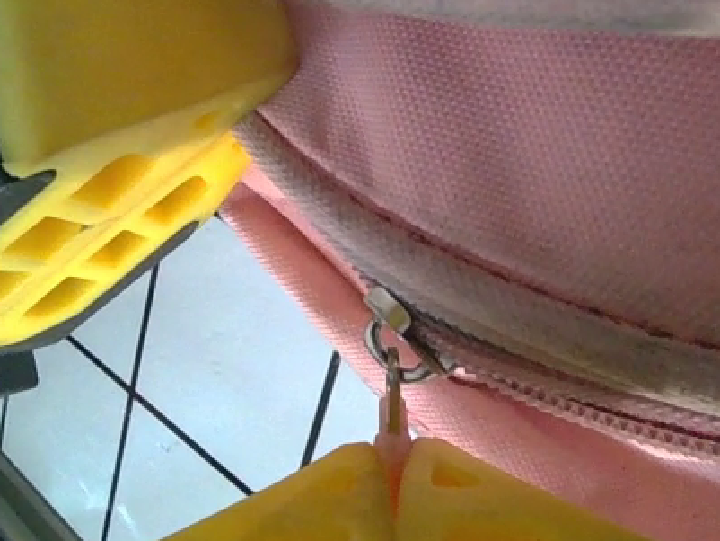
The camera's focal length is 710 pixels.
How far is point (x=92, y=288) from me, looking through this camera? 4.5 inches
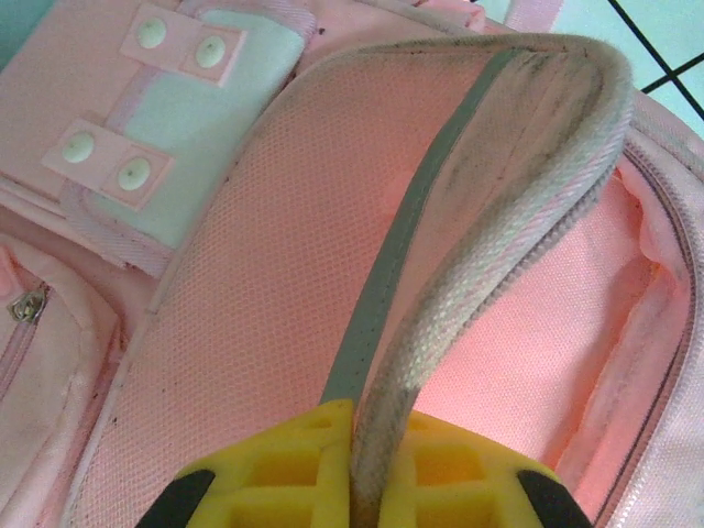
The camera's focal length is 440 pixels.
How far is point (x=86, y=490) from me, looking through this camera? 5.9 inches
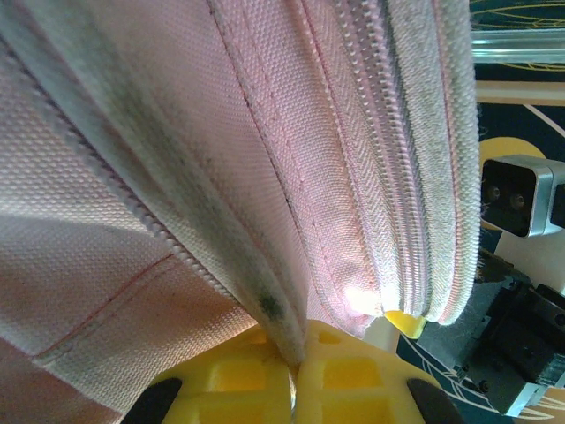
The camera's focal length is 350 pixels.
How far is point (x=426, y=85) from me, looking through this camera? 2.8 inches
